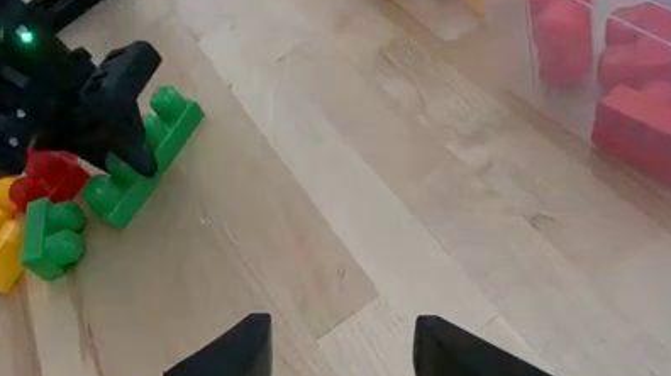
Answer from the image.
Which way must the camera pan, right or left, for the green block at (51, 251) to leave the frame without ever passing the middle? Answer: Right.
Of the right or left border of the picture, which does the green block at (51, 251) sit away from? Answer: Right.
